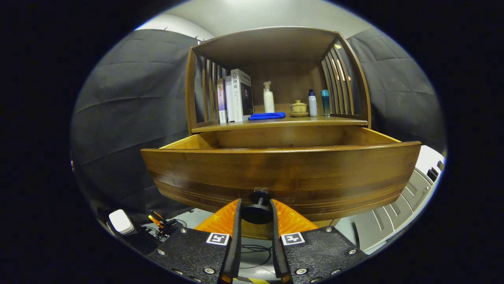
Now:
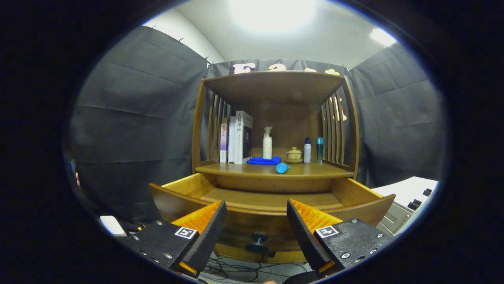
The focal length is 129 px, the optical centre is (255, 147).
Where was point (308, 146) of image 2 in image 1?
[312, 97]
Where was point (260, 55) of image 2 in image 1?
[252, 26]
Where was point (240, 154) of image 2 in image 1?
[240, 111]
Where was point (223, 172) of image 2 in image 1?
[223, 127]
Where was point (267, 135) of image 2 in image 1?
[267, 90]
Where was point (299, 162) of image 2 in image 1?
[305, 115]
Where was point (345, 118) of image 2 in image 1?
[348, 79]
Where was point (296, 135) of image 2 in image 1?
[298, 91]
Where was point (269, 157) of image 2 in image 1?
[272, 111]
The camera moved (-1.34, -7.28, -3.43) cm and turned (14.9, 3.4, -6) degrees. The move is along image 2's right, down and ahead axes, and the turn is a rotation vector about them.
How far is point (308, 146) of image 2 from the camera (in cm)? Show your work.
Match in image 1: (312, 97)
Lens distortion: too large to triangulate
Depth ≈ 56.9 cm
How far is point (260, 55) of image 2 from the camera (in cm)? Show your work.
Match in image 1: (252, 26)
Lens distortion: too large to triangulate
Depth ≈ 195.2 cm
